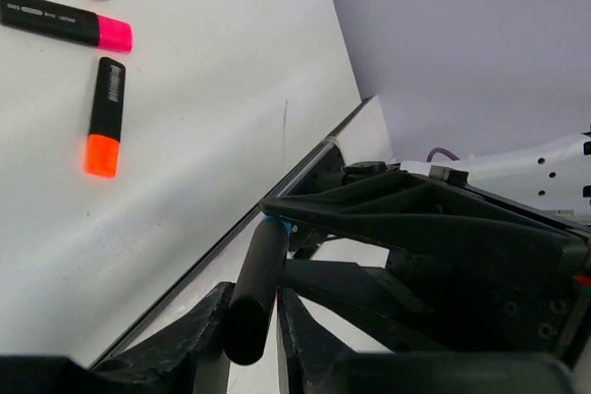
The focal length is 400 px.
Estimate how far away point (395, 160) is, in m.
0.823
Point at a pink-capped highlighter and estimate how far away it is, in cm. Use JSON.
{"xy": [58, 20], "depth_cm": 31.7}
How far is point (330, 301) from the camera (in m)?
0.180
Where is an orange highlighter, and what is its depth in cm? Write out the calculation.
Position in the image: (103, 145)
Endpoints: (100, 175), (113, 59)
Size in pixels = √((113 - 100)² + (175 - 59)²) = 117 px
True size ≈ 10.6 cm
Depth = focal length · true size / size in pixels = 400 · 10.6 / 117 = 36.2 cm
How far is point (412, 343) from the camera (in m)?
0.167
